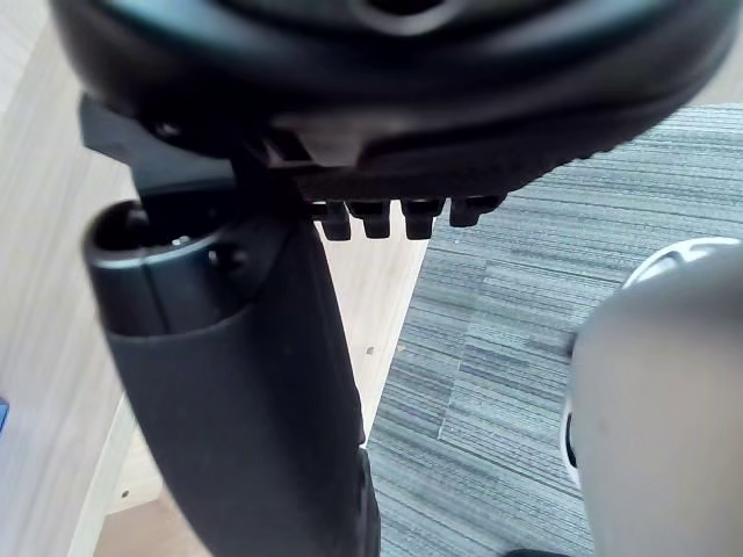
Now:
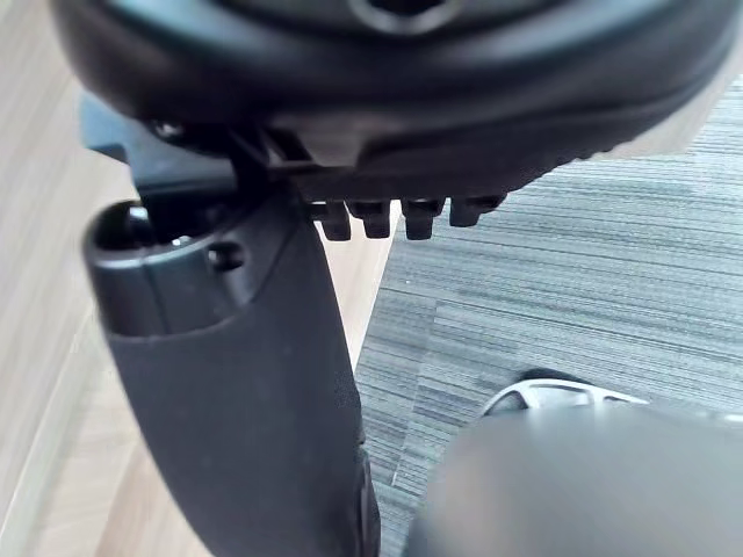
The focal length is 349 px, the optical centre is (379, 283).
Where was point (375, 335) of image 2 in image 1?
[422, 295]
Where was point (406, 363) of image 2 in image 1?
[454, 323]
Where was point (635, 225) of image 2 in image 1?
[710, 180]
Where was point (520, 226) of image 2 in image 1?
[582, 182]
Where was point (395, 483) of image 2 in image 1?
[440, 437]
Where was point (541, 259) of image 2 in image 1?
[603, 216]
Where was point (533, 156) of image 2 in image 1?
on the gripper
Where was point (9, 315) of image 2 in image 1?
hidden
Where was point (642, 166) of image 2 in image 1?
[720, 116]
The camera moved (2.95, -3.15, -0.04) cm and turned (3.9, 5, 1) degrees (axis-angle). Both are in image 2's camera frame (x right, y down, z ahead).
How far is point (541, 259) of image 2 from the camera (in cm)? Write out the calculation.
Same point in image 1: (603, 216)
Lens distortion: small
With the camera's turn undone = (603, 216) rotated by (-3.9, -5, -1) degrees = (559, 240)
Disparity in y = 240 − 259 = -19 px
Pixels from centre = 240 − 283 = -43 px
Depth = (focal length × move down − pixels from centre × move ahead) ÷ disparity = (349 × (-3.15) − (-43) × (-0.04)) ÷ (-19) = (-1099.35 − 1.72) ÷ (-19) = -1101.07 ÷ (-19) = 58.0 cm
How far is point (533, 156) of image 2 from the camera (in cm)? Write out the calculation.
Same point in image 1: it moves with the camera, so can't triangulate
Depth by eye ≈ 5.7 cm
